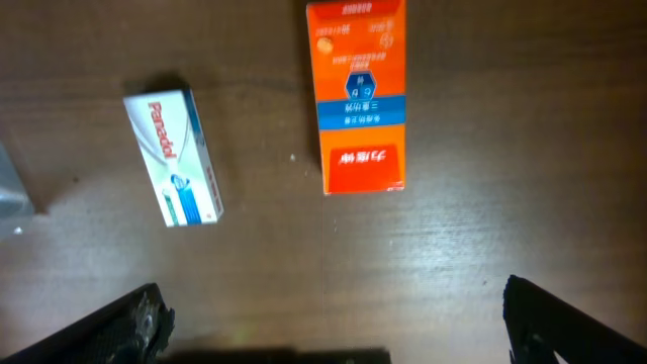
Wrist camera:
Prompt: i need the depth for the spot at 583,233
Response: approximately 32.3 centimeters

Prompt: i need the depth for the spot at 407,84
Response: approximately 27.6 centimeters

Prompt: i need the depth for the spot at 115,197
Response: approximately 32.9 centimeters

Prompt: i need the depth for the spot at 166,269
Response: approximately 36.1 centimeters

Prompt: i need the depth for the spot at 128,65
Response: approximately 28.0 centimeters

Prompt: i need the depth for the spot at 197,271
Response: approximately 36.0 centimeters

